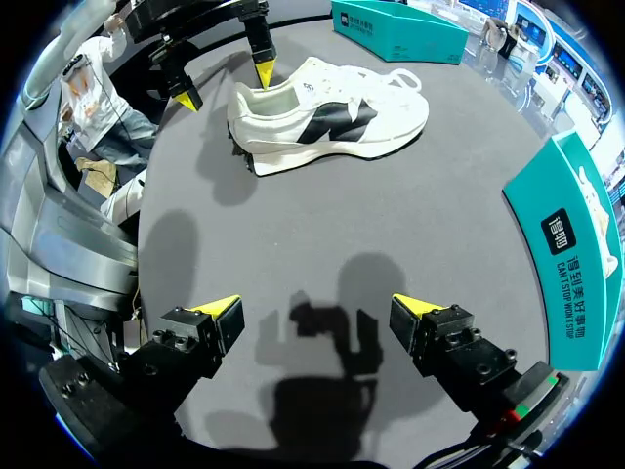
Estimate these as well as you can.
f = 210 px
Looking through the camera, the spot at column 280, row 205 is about 0.259 meters away.
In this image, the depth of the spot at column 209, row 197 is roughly 0.277 meters.
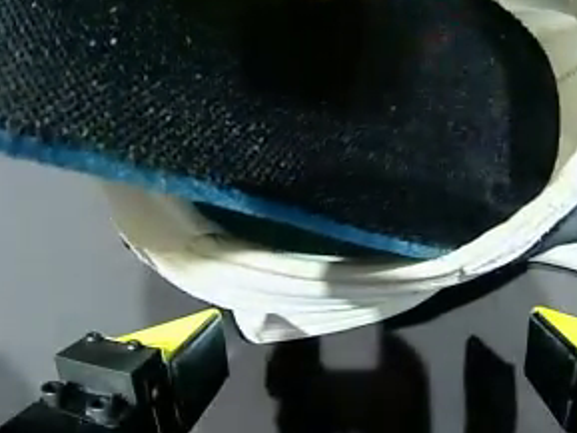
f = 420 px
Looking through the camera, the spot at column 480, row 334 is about 0.158 meters away.
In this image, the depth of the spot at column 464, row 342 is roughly 0.159 meters.
